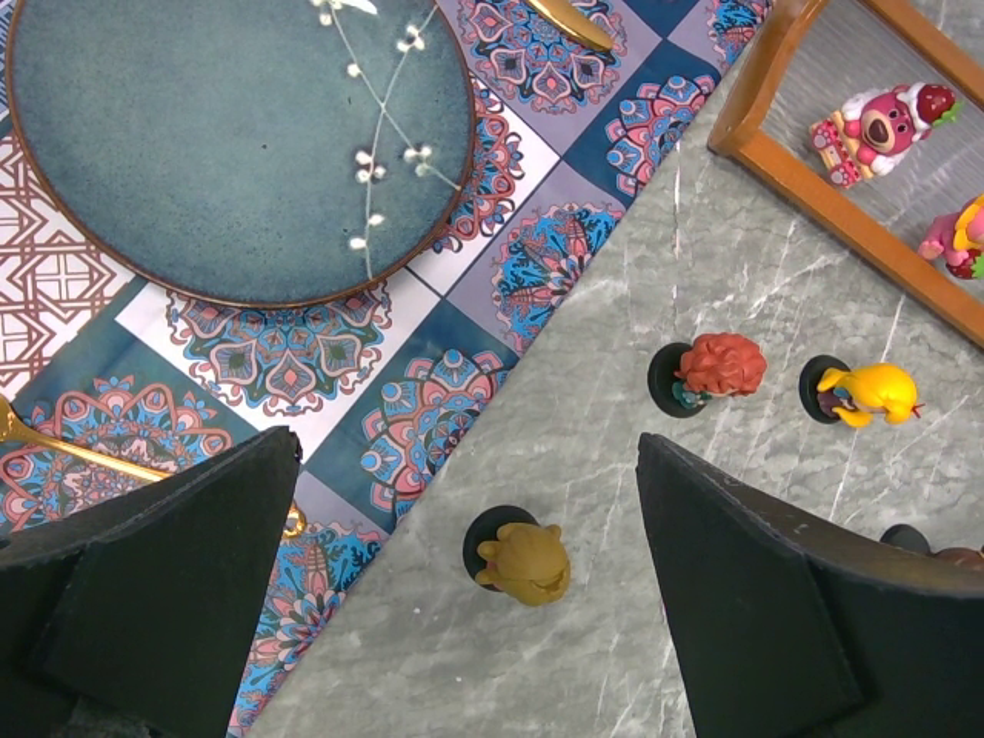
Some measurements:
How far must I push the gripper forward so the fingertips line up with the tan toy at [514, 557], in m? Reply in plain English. In the pointing direction, the distance still to close between the jaws and the tan toy at [514, 557] is 0.034m.
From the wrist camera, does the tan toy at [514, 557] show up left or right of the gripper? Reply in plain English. The lateral correction needed for the tan toy at [514, 557] is to the right.
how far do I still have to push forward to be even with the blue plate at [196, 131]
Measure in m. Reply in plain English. In the pointing direction, the distance still to close between the jaws and the blue plate at [196, 131] is 0.198m.
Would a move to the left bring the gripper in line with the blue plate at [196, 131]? yes
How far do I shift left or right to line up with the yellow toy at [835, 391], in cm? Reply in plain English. With respect to the gripper tips, the lateral displacement of the yellow toy at [835, 391] is 22.5cm to the right.
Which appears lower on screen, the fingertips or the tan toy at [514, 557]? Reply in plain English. The tan toy at [514, 557] is lower in the photo.
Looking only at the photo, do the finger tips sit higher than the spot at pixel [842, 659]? Yes.
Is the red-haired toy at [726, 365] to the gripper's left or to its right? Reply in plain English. Relative to the end effector, the red-haired toy at [726, 365] falls on the right.
